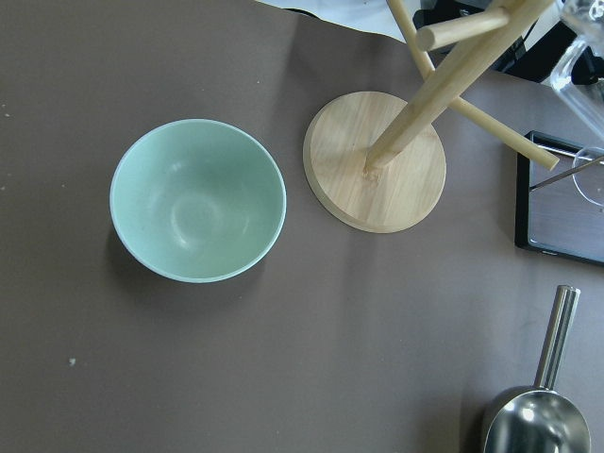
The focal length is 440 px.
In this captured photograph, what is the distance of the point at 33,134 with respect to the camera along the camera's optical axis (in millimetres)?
382

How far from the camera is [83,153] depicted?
0.39 m

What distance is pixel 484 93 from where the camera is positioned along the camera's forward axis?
0.50 meters

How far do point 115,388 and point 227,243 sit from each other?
5.71 inches

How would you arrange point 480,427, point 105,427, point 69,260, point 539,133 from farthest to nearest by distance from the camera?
point 539,133, point 480,427, point 69,260, point 105,427

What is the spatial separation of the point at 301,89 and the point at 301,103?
0.02 meters

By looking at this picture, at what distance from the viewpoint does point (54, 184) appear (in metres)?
0.38

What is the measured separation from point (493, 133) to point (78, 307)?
0.34 metres

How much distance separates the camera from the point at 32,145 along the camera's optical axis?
1.246ft

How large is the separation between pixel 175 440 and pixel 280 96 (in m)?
0.33

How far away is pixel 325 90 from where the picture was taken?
455 millimetres

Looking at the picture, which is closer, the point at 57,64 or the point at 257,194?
the point at 257,194

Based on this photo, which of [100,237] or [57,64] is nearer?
[100,237]

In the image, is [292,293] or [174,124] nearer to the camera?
[174,124]

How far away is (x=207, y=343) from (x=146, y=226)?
0.11 metres

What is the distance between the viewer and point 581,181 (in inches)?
19.02

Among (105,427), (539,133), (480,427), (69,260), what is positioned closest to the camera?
(105,427)

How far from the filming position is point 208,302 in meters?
0.38

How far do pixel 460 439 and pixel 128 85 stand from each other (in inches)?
17.60

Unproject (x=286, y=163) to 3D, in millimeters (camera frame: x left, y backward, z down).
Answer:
(16, -425, -60)

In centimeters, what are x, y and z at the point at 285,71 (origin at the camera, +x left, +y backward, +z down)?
(1.8, -45.1, -15.9)

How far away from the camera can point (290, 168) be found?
0.42 meters

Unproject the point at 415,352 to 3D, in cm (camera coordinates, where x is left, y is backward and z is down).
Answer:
(-10.4, -40.5, 11.8)
